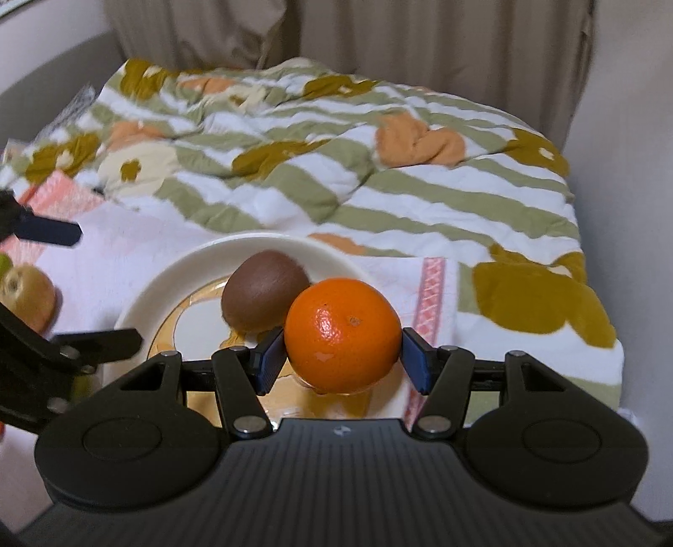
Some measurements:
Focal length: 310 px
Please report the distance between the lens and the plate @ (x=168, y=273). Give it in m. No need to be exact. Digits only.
0.21
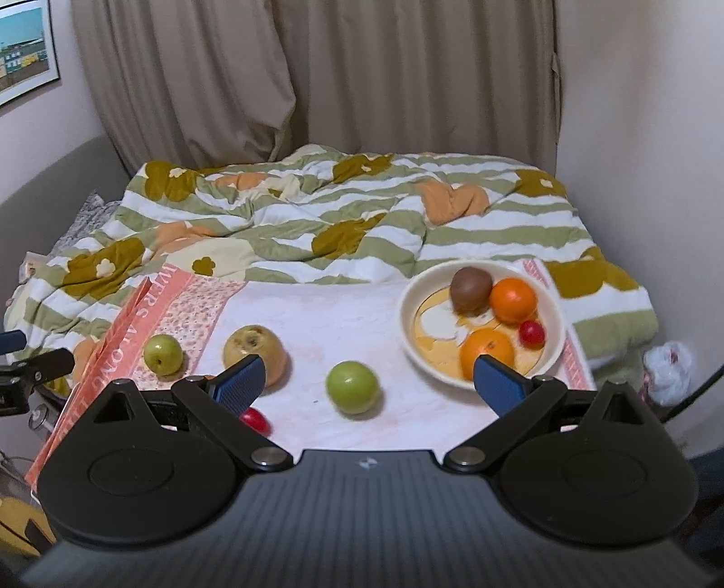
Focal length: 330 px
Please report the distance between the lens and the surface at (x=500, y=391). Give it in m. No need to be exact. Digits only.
0.10
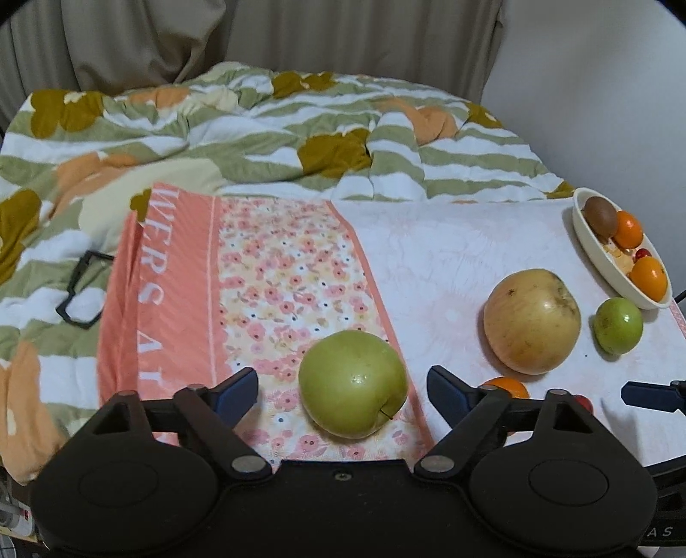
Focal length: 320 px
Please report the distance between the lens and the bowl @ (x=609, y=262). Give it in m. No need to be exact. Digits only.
0.25
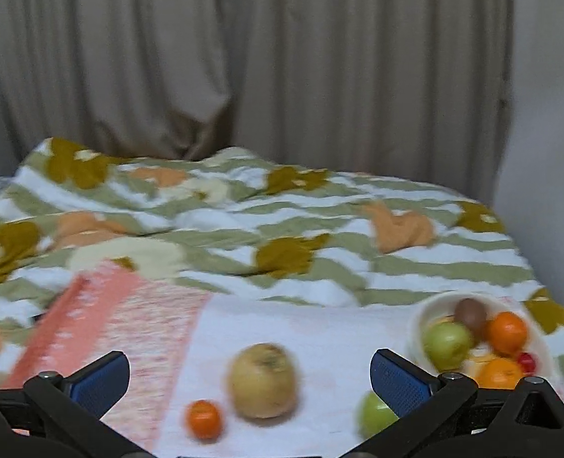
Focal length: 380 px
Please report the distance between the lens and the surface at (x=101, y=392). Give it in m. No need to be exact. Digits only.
0.11
